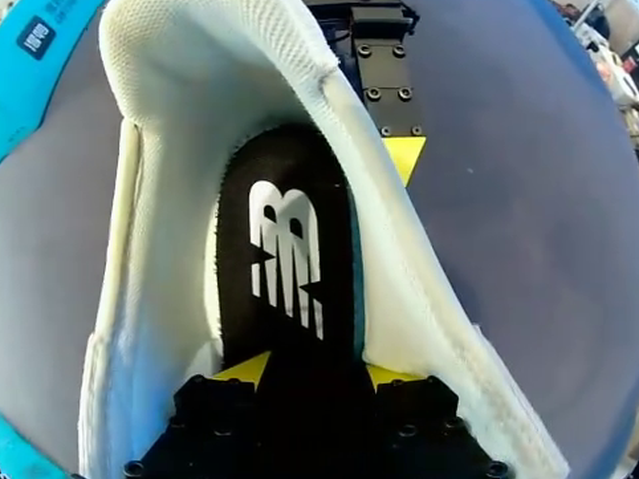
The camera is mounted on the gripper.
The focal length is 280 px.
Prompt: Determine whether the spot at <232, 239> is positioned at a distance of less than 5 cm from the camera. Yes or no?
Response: no

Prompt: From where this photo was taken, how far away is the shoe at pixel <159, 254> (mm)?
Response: 75 mm

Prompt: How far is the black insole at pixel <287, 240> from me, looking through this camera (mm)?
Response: 104 mm

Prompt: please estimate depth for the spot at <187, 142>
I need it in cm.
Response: 7.7 cm

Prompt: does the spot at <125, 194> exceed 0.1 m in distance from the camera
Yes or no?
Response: no

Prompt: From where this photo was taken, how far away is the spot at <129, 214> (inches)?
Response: 2.5 in

